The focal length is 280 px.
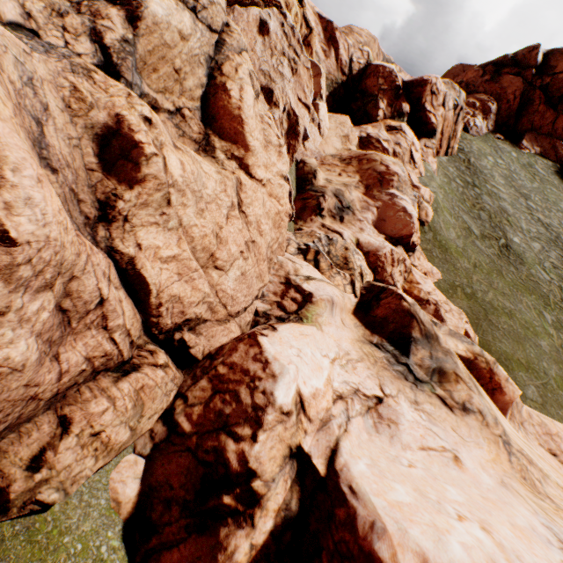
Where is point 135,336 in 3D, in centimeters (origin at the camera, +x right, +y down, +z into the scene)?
(-300, 113, 577)

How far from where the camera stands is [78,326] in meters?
4.73

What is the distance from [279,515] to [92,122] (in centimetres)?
763

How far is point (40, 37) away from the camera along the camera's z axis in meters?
4.75

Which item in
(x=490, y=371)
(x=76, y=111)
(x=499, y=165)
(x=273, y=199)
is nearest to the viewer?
(x=76, y=111)

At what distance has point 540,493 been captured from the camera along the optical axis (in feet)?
22.4

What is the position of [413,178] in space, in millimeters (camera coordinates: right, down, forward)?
(9877, -7711, 21000)

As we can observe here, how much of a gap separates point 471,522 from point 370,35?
3408 centimetres

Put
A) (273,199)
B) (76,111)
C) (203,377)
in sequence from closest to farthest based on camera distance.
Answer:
(76,111) < (203,377) < (273,199)

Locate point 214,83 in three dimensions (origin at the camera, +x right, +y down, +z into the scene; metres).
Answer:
(-1.79, -5.29, 7.50)

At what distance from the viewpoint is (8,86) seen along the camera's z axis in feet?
12.2

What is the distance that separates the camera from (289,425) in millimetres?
5461

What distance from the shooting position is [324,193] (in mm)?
13422

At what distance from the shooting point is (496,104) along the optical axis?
120ft

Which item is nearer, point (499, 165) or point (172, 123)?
point (172, 123)

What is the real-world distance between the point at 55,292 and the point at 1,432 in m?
2.15

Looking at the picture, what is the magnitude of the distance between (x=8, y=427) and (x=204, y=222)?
5.02 m

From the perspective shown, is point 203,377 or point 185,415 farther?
point 203,377

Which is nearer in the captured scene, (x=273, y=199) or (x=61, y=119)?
(x=61, y=119)

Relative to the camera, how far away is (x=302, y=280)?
9.36 metres

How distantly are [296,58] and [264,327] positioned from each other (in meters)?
12.2

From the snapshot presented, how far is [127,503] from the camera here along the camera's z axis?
16.2 feet

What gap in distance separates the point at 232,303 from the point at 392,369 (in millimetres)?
5323
